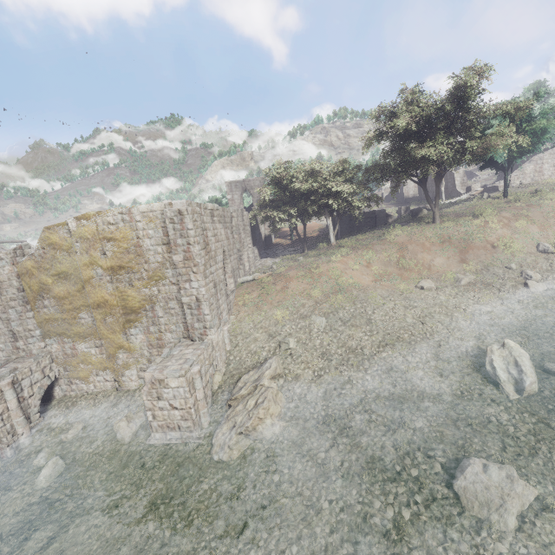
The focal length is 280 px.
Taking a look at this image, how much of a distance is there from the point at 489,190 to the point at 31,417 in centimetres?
4987

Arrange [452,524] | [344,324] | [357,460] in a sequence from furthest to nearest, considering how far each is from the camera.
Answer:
[344,324] → [357,460] → [452,524]

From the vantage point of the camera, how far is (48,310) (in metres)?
14.9

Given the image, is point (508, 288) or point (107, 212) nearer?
point (107, 212)

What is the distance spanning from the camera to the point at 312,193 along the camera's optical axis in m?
27.7

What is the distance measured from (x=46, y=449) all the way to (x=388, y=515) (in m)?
14.6

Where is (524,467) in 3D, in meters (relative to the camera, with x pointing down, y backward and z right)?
(5.71, -8.32, 7.40)

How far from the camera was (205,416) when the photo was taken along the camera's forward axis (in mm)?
12172

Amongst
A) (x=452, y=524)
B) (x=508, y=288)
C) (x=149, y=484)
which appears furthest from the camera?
(x=508, y=288)

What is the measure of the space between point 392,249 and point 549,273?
10175mm

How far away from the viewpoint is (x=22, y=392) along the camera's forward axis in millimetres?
13664

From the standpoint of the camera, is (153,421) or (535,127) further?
(535,127)

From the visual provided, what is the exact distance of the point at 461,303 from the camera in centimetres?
1755

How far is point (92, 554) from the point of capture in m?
8.58

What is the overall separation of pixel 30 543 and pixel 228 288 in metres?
14.0

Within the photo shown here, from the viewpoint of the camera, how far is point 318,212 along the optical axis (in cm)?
2933

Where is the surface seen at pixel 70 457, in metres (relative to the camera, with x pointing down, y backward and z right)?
(7.94, -12.24, -9.12)

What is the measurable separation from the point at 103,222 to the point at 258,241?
25879 mm

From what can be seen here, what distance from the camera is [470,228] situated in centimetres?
2345

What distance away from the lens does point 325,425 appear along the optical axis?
10953 millimetres

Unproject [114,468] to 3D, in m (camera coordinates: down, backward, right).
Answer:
(7.77, -11.27, -6.61)

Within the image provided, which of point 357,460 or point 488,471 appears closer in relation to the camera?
point 488,471

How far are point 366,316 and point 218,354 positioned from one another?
29.4 feet
